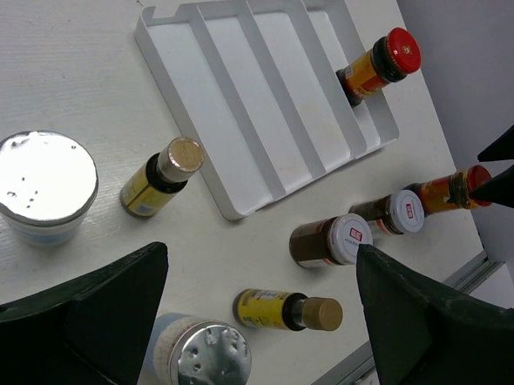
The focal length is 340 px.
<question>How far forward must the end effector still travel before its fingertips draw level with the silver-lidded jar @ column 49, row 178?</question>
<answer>roughly 6 cm</answer>
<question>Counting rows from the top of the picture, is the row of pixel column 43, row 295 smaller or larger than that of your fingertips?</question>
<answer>larger</answer>
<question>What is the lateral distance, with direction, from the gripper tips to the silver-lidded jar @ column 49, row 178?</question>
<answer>left by 13 cm</answer>
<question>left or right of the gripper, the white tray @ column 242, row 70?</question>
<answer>left</answer>
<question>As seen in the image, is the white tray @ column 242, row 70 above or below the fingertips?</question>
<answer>above</answer>
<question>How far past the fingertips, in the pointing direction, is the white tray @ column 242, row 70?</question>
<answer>roughly 37 cm</answer>
